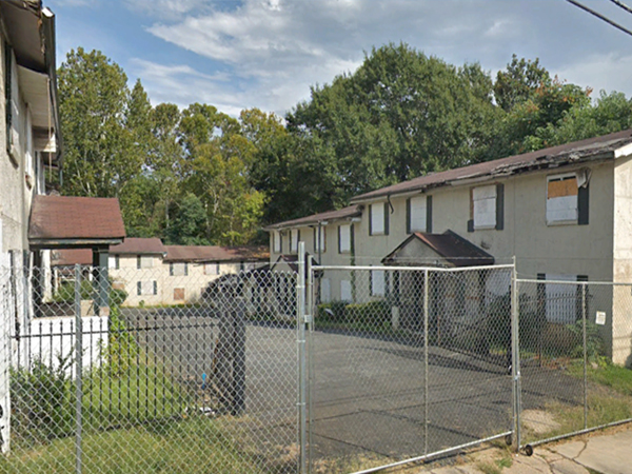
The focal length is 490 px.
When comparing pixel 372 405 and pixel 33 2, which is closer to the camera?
pixel 33 2

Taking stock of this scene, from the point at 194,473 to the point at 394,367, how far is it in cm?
706

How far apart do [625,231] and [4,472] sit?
1284 centimetres

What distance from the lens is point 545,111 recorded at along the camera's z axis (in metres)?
27.0

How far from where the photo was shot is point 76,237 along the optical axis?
9117 mm

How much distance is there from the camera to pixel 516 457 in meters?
5.67

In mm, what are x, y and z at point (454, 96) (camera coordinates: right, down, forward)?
(10007, -10159, 35094)

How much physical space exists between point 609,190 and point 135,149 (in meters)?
28.3

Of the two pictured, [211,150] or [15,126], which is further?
[211,150]

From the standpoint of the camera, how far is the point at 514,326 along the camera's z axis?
600 centimetres

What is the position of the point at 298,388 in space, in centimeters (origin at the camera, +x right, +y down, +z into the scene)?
(-17, 146, 470)

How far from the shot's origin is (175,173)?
48031 mm

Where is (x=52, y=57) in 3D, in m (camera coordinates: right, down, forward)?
(-4.29, -2.92, 7.90)

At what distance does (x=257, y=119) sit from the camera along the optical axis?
55.4 meters

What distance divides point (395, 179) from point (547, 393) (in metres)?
25.0

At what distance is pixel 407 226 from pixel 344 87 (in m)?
21.7

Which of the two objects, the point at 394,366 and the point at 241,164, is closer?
the point at 394,366

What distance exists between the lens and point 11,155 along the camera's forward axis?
7129mm

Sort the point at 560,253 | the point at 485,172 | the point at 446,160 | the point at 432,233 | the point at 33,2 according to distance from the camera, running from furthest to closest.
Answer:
the point at 446,160 → the point at 432,233 → the point at 485,172 → the point at 560,253 → the point at 33,2

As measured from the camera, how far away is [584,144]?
14.0m

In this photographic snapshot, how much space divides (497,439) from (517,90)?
41143mm

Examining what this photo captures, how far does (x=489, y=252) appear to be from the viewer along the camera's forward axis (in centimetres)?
1533

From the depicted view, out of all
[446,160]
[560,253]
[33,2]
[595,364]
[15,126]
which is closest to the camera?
[33,2]
